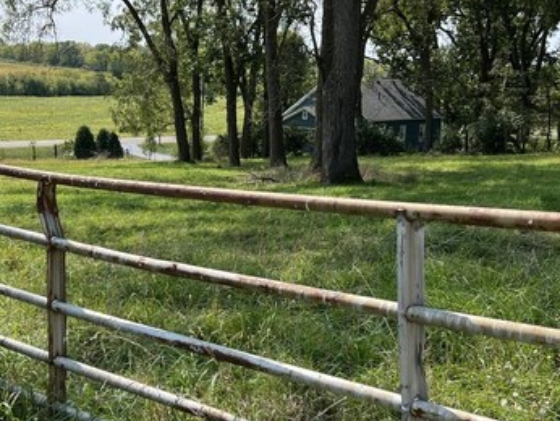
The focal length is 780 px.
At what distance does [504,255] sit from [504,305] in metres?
1.75

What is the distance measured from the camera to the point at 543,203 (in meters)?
11.4

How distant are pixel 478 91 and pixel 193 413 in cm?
4079

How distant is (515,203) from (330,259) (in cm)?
549

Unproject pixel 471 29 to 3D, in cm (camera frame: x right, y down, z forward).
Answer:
(1050, -992, 4343)

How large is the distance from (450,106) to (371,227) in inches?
1463

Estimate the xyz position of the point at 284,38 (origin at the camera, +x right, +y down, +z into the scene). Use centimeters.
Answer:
(16, -758, 3418)

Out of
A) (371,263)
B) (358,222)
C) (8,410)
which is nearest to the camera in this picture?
(8,410)

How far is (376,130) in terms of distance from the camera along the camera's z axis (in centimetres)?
3635

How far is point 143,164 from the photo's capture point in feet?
96.9

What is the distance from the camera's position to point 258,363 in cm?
267

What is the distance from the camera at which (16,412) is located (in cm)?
345

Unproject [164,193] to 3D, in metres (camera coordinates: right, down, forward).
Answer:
(-0.46, -0.07, 3.05)

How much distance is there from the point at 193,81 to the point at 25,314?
33.1 meters

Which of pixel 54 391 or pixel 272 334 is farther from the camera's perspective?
pixel 272 334

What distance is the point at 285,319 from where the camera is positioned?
15.9ft

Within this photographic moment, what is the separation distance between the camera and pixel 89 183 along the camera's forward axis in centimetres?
333

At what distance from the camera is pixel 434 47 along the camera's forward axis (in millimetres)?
44118

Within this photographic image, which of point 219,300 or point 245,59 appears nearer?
point 219,300

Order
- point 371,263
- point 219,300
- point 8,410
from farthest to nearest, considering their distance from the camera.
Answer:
point 371,263 > point 219,300 > point 8,410

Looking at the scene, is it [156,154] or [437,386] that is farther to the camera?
[156,154]

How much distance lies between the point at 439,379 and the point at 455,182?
41.3ft

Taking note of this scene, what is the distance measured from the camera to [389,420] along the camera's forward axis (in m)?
3.44
